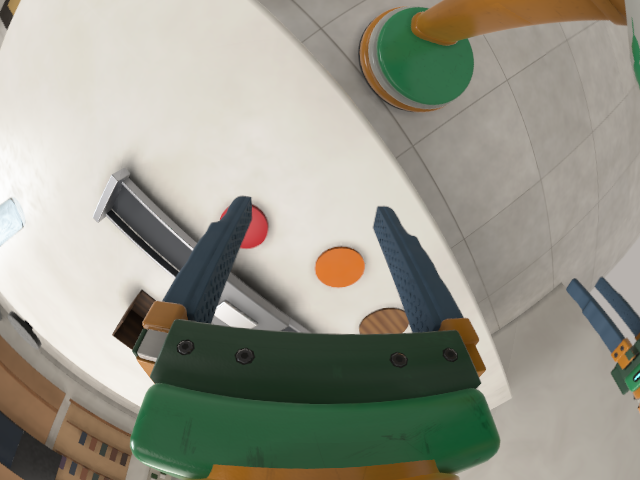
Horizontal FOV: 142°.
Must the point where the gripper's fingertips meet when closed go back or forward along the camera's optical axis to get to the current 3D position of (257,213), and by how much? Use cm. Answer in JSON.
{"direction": "forward", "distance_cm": 16.7}

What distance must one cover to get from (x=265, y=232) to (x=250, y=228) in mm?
21

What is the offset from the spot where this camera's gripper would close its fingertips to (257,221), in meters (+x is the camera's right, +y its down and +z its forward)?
(-0.080, -0.007, 0.172)

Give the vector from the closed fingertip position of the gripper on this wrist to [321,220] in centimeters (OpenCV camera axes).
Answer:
(0.6, -0.8, 18.5)

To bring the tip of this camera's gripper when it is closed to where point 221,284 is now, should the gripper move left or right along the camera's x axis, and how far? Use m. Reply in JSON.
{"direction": "left", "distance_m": 0.038}

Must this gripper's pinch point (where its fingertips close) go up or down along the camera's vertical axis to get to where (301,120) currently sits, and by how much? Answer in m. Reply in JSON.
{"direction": "up", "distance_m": 0.122}

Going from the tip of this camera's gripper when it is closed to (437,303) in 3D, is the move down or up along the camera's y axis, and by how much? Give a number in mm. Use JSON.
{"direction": "down", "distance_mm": 42}

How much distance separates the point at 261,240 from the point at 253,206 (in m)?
0.051

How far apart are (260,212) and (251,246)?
56 mm

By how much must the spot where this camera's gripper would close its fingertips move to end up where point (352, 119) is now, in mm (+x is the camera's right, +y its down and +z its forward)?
(42, -125, 115)

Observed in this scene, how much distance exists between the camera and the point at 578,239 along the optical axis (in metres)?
1.275

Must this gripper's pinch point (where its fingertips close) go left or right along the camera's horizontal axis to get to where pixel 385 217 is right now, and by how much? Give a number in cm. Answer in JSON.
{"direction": "right", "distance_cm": 4.3}

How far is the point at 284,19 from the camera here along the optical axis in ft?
2.326

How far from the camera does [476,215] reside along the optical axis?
1.162m

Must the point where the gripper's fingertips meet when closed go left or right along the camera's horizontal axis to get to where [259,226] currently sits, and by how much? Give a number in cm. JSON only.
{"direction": "left", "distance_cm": 7.8}

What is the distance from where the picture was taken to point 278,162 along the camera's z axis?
1.012 feet

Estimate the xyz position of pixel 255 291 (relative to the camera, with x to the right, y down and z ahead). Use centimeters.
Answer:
(-10.7, 8.5, 41.4)

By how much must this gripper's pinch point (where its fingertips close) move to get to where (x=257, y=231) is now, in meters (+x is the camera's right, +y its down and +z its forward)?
(-0.081, 0.007, 0.179)

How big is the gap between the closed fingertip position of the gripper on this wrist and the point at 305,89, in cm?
18.2

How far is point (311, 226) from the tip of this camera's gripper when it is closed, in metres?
0.190
